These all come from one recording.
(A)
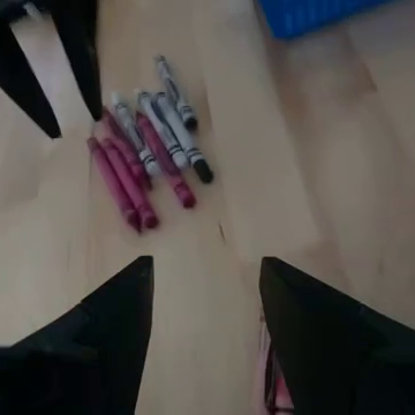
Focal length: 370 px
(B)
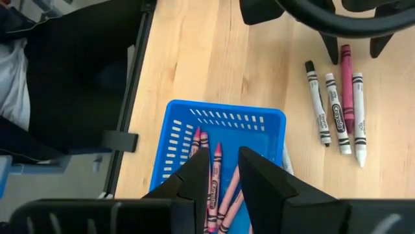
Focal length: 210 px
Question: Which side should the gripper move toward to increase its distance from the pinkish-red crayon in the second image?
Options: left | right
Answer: left

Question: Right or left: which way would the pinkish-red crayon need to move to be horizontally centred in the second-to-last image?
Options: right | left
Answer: right

